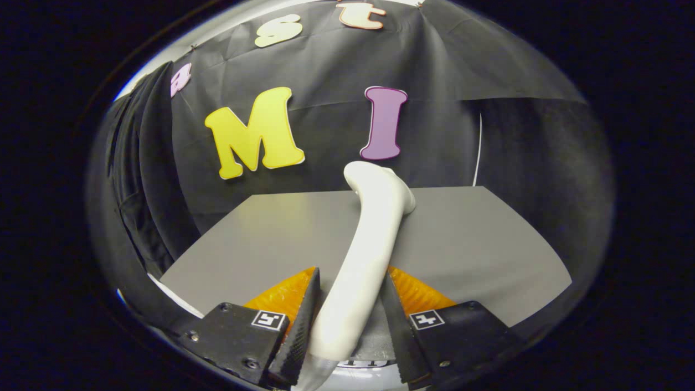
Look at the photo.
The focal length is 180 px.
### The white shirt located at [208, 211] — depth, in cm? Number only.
not in the image

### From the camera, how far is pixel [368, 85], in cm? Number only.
44.2

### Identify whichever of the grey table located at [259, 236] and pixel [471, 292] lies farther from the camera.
grey table located at [259, 236]

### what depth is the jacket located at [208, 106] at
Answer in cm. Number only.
no jacket in view

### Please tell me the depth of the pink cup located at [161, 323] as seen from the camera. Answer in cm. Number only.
not in frame

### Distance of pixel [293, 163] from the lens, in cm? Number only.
56.5

